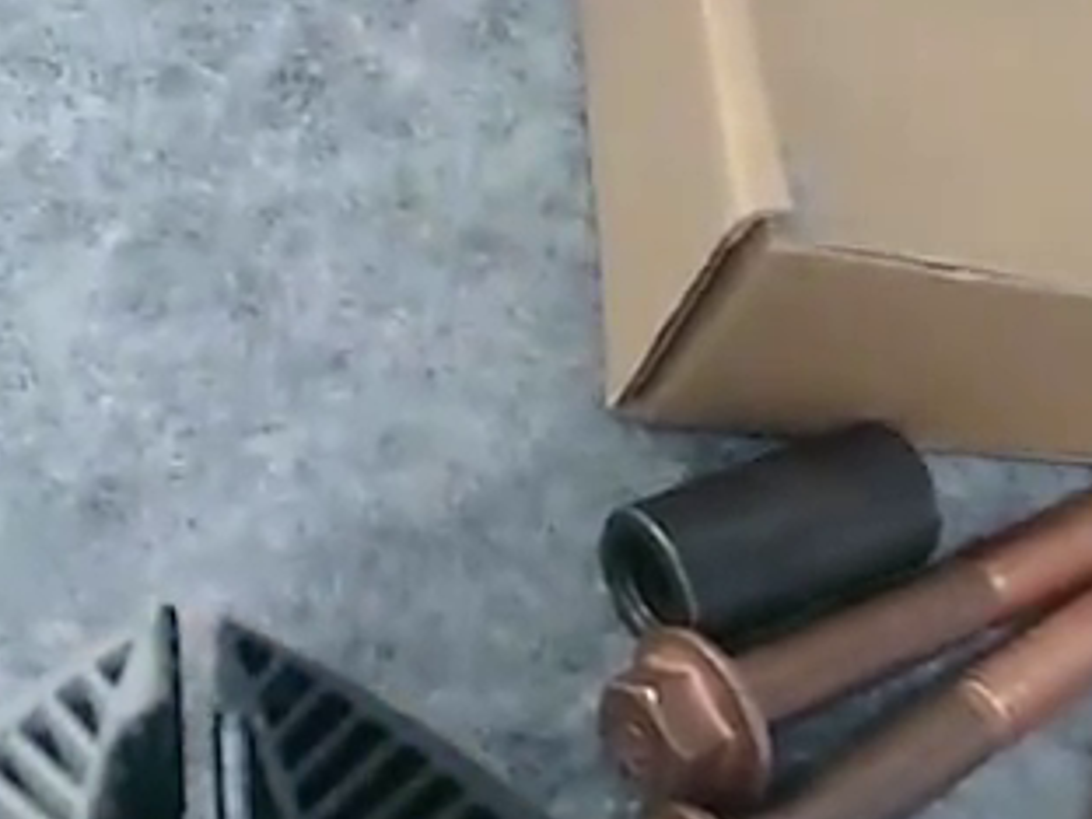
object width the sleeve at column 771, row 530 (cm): 2
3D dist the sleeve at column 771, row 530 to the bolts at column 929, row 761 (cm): 3
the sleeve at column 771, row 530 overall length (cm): 4
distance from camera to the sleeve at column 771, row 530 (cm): 17
